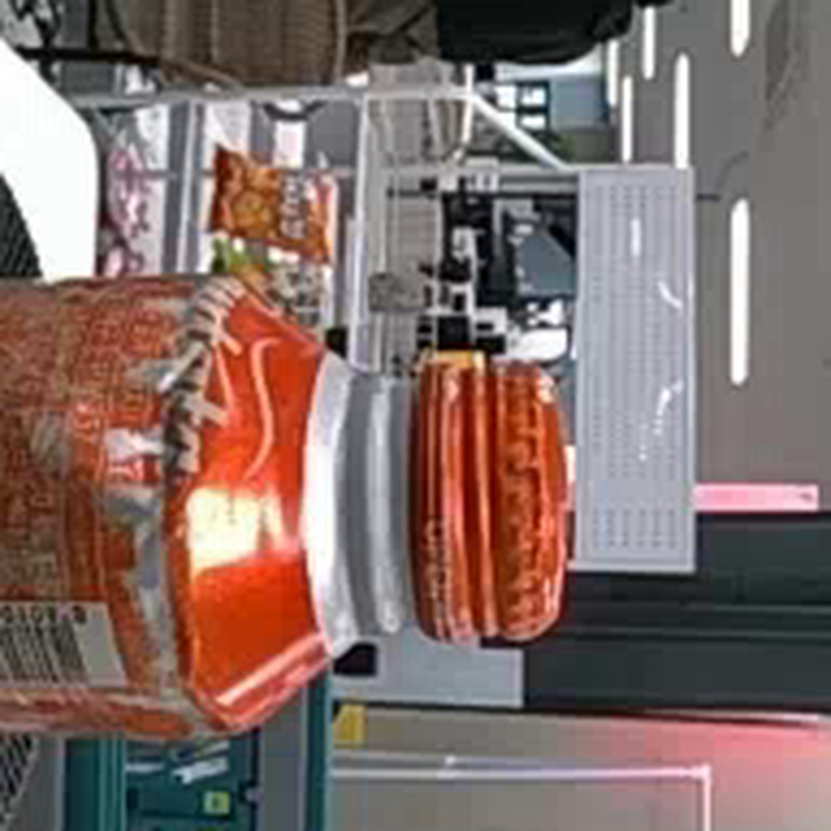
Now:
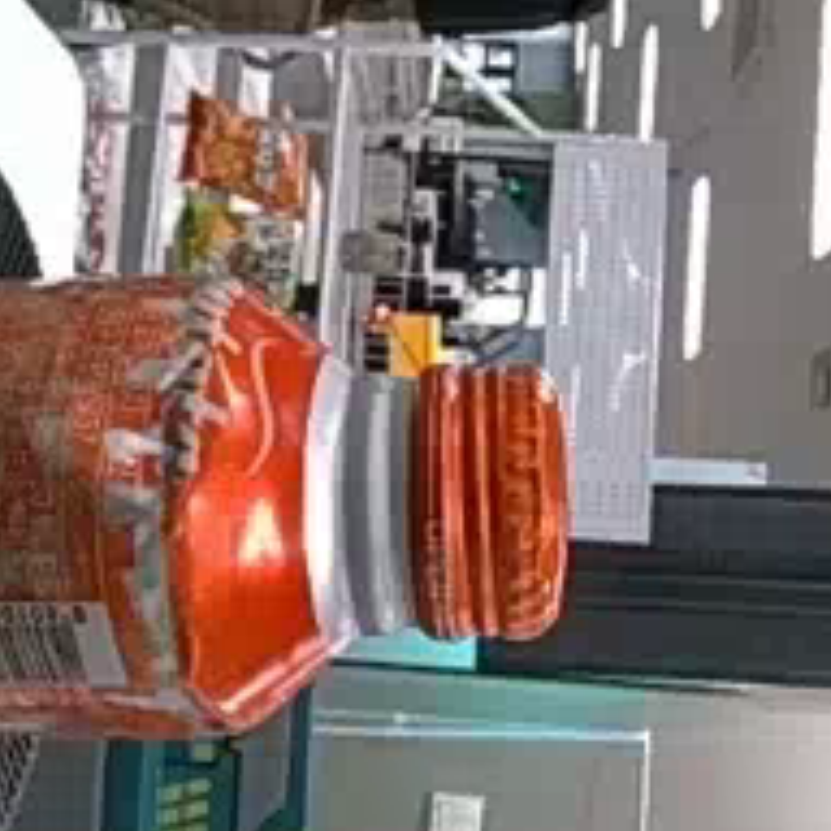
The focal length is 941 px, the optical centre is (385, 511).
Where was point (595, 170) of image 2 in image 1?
[621, 197]
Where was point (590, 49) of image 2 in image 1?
[622, 82]
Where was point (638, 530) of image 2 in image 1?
[682, 558]
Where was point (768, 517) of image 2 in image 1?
[818, 540]
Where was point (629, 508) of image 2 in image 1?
[672, 536]
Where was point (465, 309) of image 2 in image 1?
[509, 345]
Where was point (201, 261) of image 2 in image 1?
hidden
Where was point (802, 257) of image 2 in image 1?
out of view
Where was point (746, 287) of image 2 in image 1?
[791, 308]
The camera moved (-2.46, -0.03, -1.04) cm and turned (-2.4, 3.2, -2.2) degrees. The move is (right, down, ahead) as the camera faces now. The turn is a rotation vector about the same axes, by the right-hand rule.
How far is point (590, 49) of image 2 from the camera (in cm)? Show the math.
Same point in image 1: (622, 82)
Lens distortion: small
With the camera's turn undone = (622, 82) rotated by (2.4, -3.2, 2.2) degrees = (588, 48)
Shift in x = 588 - 590 = -2 px, too small to triangulate
Depth ≈ 770.7 cm
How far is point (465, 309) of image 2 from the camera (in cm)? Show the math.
Same point in image 1: (509, 345)
Lens distortion: small
With the camera's turn undone = (509, 345) rotated by (2.4, -3.2, 2.2) degrees = (464, 309)
Shift in x = 464 - 465 = -1 px, too small to triangulate
Depth ≈ 804.3 cm
